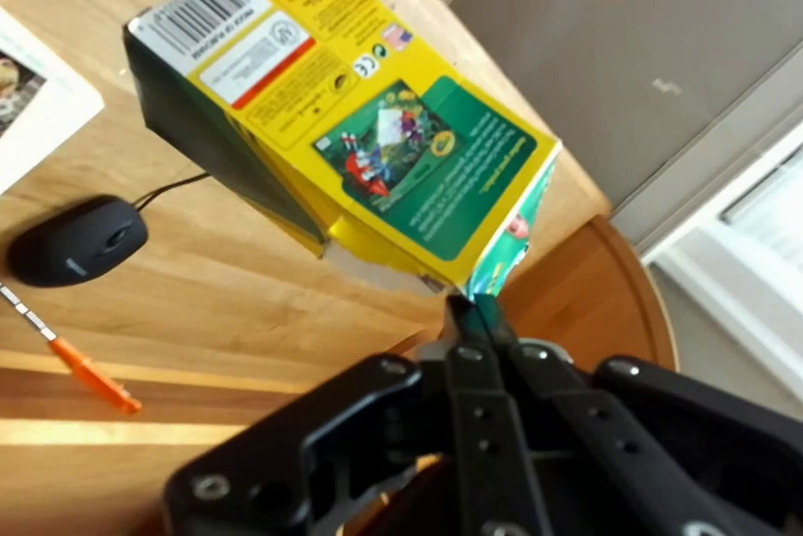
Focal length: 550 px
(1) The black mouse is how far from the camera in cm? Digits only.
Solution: 41.5
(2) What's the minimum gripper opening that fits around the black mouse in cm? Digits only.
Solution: 5.5
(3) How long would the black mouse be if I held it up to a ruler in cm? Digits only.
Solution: 10.2
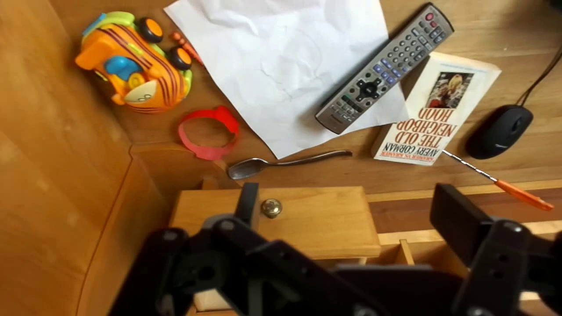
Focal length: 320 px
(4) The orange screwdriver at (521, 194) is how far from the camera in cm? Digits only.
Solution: 52.1
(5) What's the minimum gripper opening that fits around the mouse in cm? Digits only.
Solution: 5.7
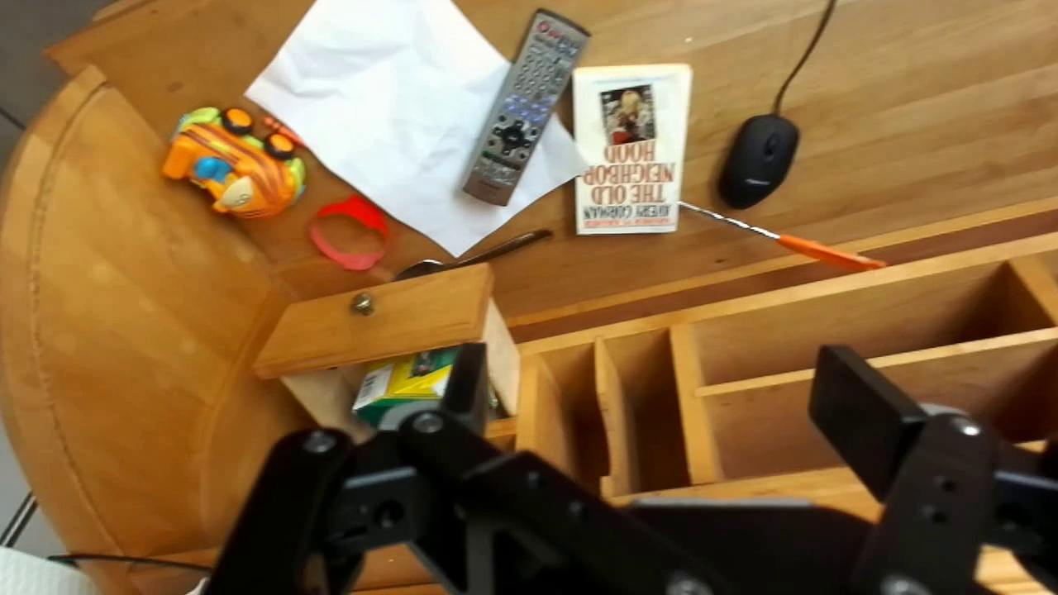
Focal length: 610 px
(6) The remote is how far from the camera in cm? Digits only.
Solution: 52.4
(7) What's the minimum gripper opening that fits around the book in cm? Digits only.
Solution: 10.0
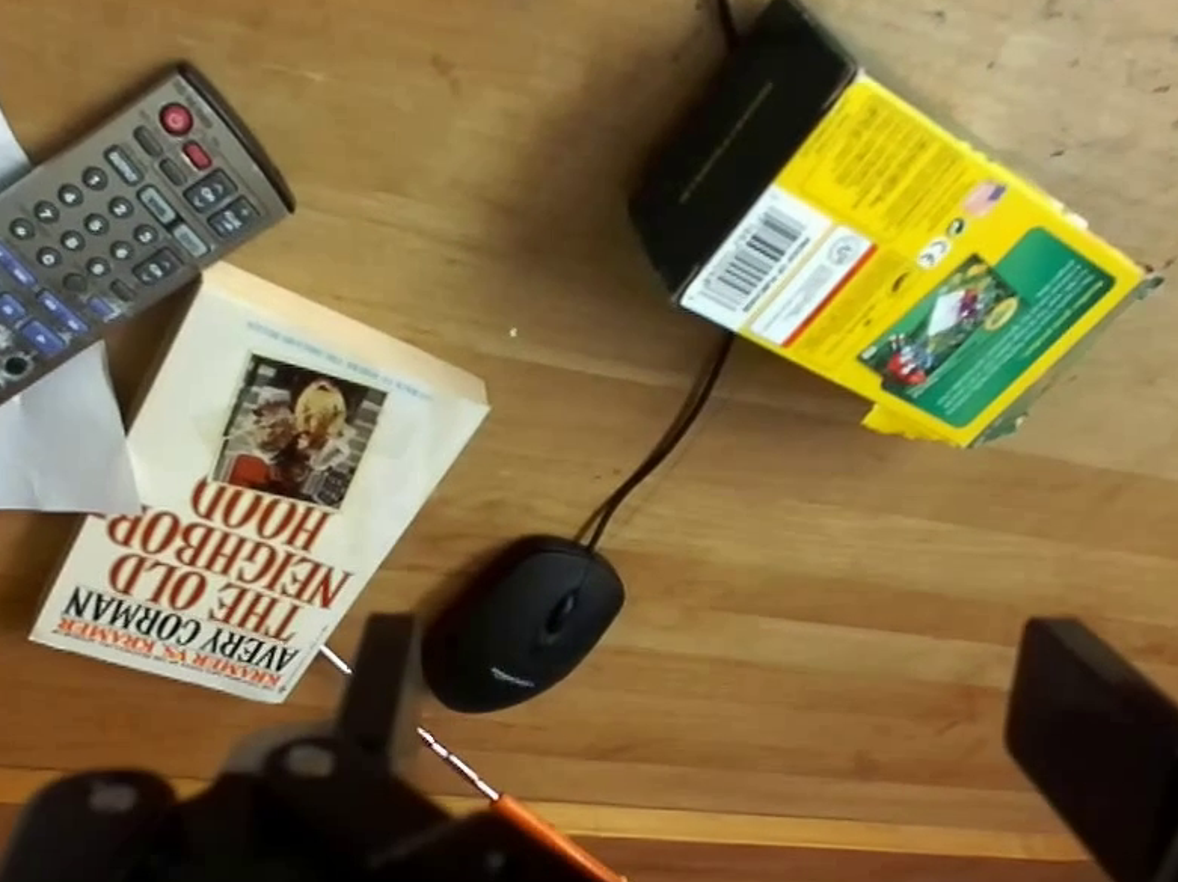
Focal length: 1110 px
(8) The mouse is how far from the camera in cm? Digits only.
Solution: 45.4
